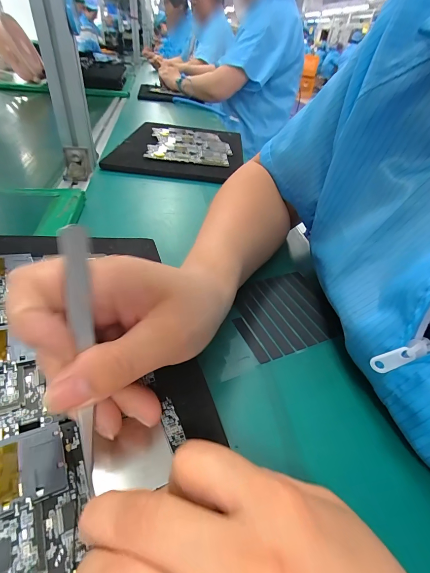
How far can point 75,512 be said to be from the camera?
13.0cm

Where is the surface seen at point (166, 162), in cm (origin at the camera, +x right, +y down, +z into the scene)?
(-8.5, -21.8, 51.5)

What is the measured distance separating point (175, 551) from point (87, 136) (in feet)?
1.870

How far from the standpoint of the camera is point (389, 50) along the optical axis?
191 millimetres

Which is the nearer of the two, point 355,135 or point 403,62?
point 403,62

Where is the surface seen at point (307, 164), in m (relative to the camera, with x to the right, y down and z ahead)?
(0.088, -0.116, 0.278)

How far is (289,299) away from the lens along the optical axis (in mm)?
295

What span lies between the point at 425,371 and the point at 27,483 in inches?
8.39

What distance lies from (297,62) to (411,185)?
101.2cm

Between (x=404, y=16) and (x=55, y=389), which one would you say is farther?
(x=404, y=16)

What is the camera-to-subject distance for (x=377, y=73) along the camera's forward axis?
19.8cm

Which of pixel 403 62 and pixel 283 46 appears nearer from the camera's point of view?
pixel 403 62

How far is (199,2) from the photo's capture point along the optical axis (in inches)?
50.72

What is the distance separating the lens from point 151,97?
100.2cm

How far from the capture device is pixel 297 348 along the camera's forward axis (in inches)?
9.70

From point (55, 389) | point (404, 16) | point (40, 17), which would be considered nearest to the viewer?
point (55, 389)

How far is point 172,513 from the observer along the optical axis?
9.8 cm

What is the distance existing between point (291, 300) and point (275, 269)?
0.046m

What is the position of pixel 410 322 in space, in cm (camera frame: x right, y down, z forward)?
(11.3, 2.1, 16.8)

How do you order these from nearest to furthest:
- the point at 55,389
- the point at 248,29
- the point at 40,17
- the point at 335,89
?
the point at 55,389 → the point at 335,89 → the point at 40,17 → the point at 248,29

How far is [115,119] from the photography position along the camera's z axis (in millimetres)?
761

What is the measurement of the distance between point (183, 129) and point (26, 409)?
67.9cm
